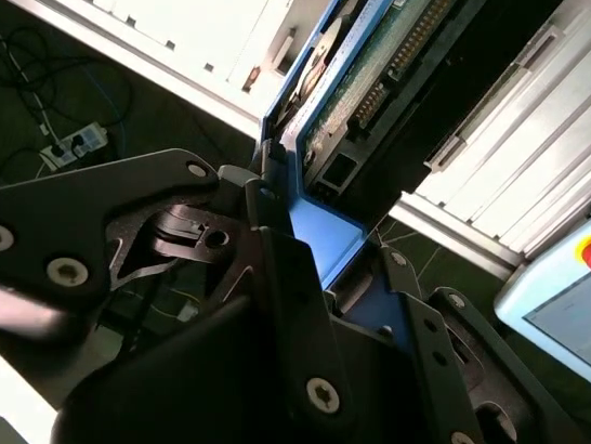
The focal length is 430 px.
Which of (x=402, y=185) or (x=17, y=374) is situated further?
(x=402, y=185)

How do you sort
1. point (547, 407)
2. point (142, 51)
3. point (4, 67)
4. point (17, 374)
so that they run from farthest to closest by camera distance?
point (4, 67)
point (142, 51)
point (547, 407)
point (17, 374)

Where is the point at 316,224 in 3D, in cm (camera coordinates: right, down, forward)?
(0.6, 0.1, 13.2)

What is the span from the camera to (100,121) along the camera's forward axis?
1.285 m

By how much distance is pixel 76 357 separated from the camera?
6.6 cm

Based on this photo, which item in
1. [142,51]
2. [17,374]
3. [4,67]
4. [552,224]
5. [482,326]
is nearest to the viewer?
[17,374]

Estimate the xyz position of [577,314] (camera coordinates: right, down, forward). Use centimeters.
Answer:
(32.0, 10.5, 49.8)

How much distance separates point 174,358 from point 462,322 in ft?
0.276

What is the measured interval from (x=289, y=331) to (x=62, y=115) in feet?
4.722

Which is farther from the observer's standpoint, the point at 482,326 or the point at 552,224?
the point at 552,224

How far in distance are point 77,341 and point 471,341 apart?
96 millimetres

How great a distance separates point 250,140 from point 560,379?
1.628 m

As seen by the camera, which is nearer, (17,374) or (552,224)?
(17,374)

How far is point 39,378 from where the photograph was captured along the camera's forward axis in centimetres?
6.1

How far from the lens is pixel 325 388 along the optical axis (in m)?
0.069

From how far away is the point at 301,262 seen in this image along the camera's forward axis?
0.093m

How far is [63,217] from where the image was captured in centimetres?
7.4

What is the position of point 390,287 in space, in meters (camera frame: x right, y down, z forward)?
(0.025, 0.017, 0.114)

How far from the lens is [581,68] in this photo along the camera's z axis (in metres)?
0.392

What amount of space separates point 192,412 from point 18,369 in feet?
0.086

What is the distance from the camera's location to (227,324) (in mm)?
78

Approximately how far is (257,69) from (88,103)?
1.060 m

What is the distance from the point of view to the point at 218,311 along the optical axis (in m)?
0.081
